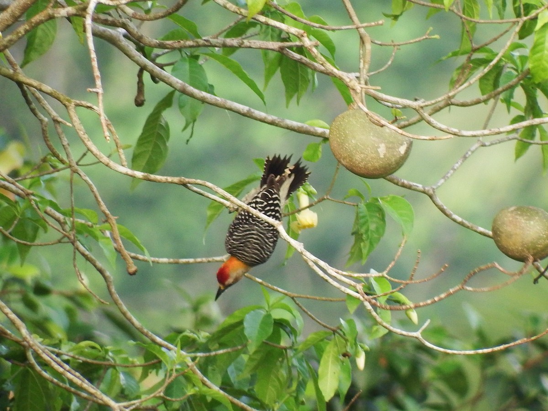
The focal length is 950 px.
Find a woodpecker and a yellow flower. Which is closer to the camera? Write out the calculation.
Woodpecker: pixel (254, 229), depth: about 144.1 cm
Yellow flower: pixel (304, 214), depth: about 121.5 cm
Compare the depths: 121.5 < 144.1
Closer to the camera: yellow flower
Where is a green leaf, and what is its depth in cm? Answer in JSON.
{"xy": [152, 140], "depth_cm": 114.4}
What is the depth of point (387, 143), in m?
0.894
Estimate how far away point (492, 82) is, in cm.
110.2
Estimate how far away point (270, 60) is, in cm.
109.6
